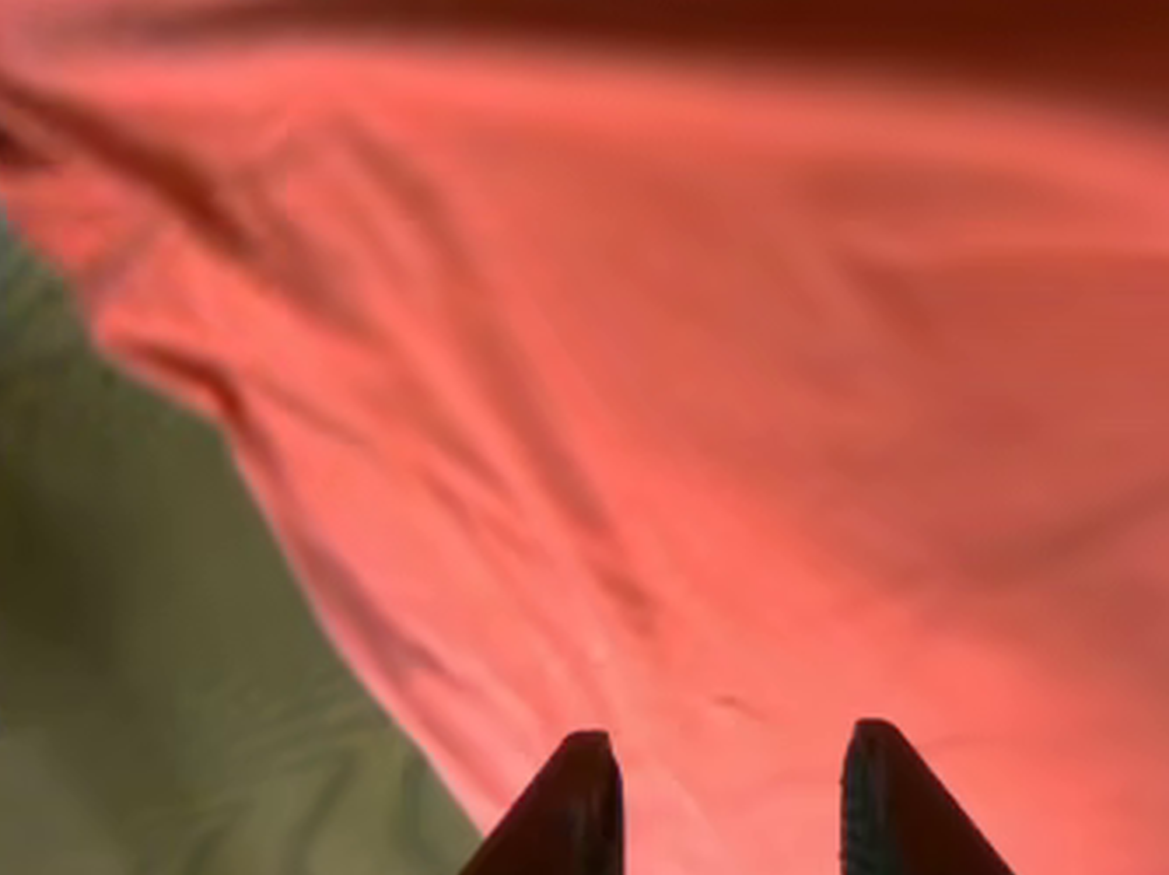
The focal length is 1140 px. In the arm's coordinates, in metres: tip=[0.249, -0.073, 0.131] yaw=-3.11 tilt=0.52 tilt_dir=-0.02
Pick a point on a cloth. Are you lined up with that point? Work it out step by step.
Cloth: pixel (1020, 299)
Where the gripper would land: (1115, 318)
Offset right in the picture ≈ -0.018 m
Offset up in the picture ≈ 0.001 m
Picture right, in the arm's axes = (cos(yaw), sin(yaw)) = (cos(-3.11), sin(-3.11)) = (-1.000, -0.032)
Picture up, in the arm's axes = (-sin(yaw), cos(yaw)) = (0.032, -1.000)
Move = offset right × picture right + offset up × picture up = -0.018 × (-1.000, -0.032) + 0.001 × (0.032, -1.000) = (0.018, 0.000) m
Target = tip + move = (0.249, -0.073) + (0.018, 0.000) = (0.267, -0.073) m
Distance to move = √(0.018² + 0.000²) = 0.018 m
Lined up (within 0.02 m)? 0.018 < 0.02, so yes
